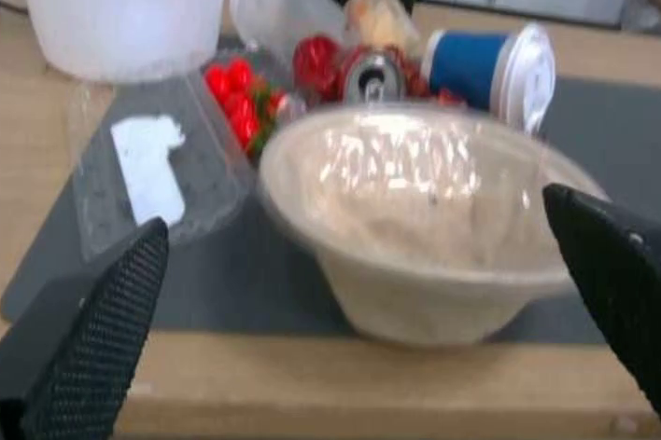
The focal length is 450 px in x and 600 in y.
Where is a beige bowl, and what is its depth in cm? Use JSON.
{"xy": [413, 200], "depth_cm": 30.4}
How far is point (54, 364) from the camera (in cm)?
7.4
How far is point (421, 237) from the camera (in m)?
0.298
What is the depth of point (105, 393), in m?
0.089
